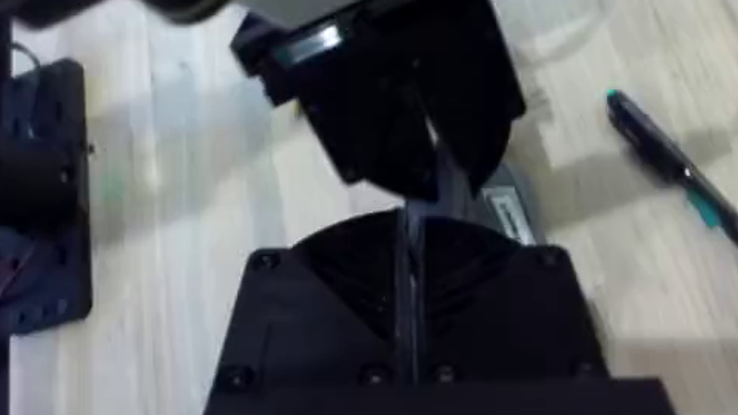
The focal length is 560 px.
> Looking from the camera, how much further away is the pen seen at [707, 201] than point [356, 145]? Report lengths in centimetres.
Along the optical axis, the pen seen at [707, 201] is offset behind point [356, 145] by 5.4 centimetres.
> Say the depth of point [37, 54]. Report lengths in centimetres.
The distance from the camera to point [37, 54] is 47.5 centimetres.
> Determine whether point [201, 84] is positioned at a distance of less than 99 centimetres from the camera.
yes
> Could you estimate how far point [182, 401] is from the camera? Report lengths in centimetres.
In this image, the depth of point [182, 401] is roughly 37.2 centimetres.
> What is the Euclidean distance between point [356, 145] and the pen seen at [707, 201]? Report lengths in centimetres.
Measured point to point, point [356, 145] and the pen seen at [707, 201] are 19.4 centimetres apart.
